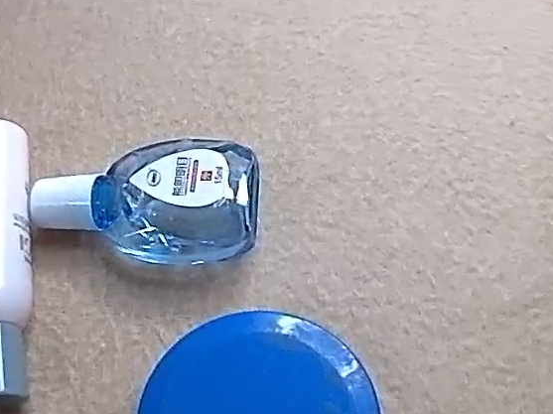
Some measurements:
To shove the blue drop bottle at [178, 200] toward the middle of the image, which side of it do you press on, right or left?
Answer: left
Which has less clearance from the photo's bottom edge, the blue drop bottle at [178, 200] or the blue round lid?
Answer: the blue round lid
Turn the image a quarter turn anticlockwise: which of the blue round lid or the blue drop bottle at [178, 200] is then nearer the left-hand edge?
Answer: the blue drop bottle
